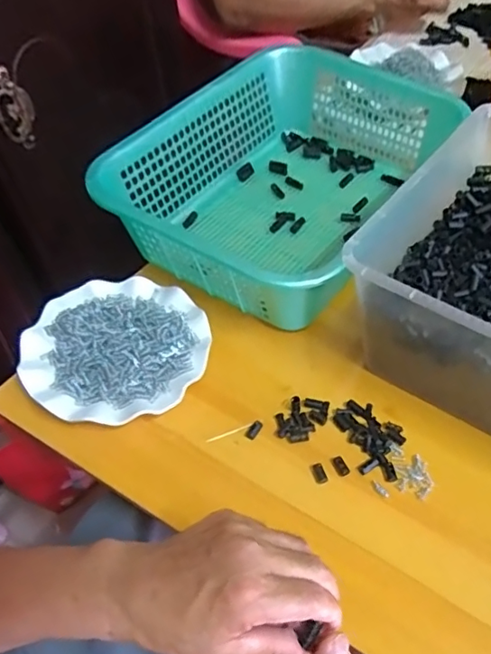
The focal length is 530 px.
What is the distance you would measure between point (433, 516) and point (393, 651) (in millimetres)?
125

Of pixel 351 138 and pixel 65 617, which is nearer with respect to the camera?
pixel 65 617

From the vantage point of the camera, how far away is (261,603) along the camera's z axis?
0.834ft

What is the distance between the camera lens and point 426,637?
0.358m

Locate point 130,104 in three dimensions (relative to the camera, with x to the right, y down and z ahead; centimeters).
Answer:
(-16.0, -30.9, 93.5)

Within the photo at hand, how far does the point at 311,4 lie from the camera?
3.357ft

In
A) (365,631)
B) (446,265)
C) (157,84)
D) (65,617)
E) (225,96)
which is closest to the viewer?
(65,617)

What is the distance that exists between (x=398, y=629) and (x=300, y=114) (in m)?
0.717

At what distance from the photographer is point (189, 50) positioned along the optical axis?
3.279 feet

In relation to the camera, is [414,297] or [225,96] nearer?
[414,297]

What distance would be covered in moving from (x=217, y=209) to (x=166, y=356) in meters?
0.265

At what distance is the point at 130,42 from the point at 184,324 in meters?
0.514

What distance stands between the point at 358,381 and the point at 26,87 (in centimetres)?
57.5

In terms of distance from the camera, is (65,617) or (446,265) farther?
(446,265)

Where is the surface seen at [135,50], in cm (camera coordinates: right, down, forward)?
(-14.5, -37.2, 92.2)

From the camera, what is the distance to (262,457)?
1.598 ft

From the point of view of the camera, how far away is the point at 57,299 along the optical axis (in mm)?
618

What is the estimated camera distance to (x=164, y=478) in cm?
49.2

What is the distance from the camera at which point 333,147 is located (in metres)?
0.811

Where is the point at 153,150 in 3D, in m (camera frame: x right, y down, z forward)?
(-0.095, -0.182, 0.685)

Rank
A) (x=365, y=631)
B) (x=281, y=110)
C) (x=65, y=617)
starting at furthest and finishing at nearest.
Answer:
(x=281, y=110), (x=365, y=631), (x=65, y=617)

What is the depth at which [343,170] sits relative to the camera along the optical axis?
777 mm

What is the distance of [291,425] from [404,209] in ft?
0.739
